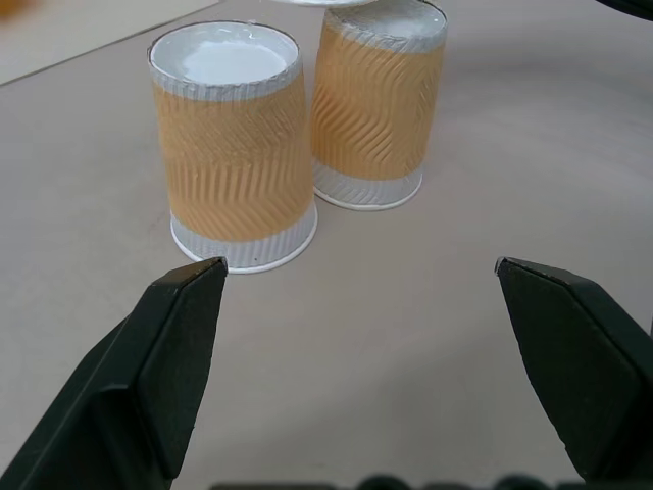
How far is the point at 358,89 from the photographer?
0.183m

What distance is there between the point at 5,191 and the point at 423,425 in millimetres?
233

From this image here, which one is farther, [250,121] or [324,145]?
[324,145]

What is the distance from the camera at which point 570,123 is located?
0.279 meters

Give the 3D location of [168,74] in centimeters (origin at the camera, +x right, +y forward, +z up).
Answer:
(-5.5, 14.0, 6.1)

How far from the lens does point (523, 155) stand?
25.2cm

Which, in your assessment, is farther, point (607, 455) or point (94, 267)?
point (94, 267)

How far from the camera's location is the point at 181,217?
0.182 meters

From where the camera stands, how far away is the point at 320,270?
0.191 meters

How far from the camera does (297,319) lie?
17.3 centimetres

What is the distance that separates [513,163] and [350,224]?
0.117 metres

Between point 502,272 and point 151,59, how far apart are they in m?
0.137

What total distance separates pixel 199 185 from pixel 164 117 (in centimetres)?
2.8

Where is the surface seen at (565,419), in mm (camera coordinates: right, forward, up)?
(46, 75, -33)

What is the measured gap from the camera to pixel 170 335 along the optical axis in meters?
0.067

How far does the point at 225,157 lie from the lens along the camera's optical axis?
0.152 metres

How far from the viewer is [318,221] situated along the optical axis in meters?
0.213

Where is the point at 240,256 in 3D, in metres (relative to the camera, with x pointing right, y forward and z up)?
(-0.039, 0.183, -0.004)

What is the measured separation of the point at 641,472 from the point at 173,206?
179 millimetres

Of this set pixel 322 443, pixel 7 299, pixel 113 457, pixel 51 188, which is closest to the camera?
pixel 113 457

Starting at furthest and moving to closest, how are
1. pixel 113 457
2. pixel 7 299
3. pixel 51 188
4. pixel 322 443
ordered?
pixel 51 188 → pixel 7 299 → pixel 322 443 → pixel 113 457

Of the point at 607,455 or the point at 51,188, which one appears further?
the point at 51,188

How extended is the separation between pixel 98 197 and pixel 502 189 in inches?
8.83
